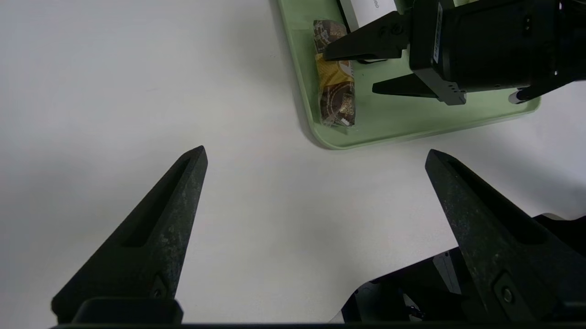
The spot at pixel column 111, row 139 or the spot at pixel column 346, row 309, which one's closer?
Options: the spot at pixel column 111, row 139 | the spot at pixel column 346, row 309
the spot at pixel column 111, row 139
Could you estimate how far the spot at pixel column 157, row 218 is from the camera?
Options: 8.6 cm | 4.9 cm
8.6 cm
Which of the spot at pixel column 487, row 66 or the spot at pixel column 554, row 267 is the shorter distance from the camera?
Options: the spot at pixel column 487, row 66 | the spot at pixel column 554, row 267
the spot at pixel column 554, row 267
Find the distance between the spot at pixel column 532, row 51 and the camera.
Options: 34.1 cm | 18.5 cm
18.5 cm
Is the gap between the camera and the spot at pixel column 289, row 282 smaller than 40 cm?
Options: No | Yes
Yes
